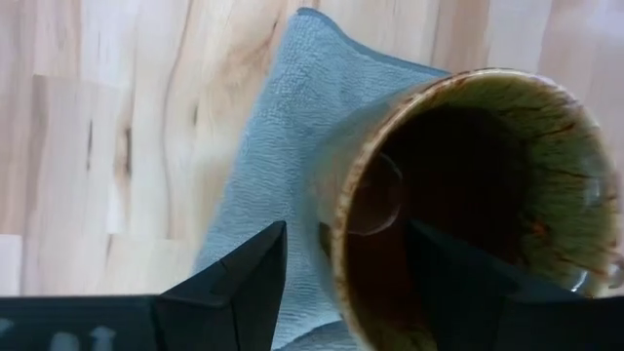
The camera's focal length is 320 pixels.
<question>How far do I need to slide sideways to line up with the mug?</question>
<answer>right 6.2 centimetres</answer>
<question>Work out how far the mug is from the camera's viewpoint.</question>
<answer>about 14.8 centimetres</answer>
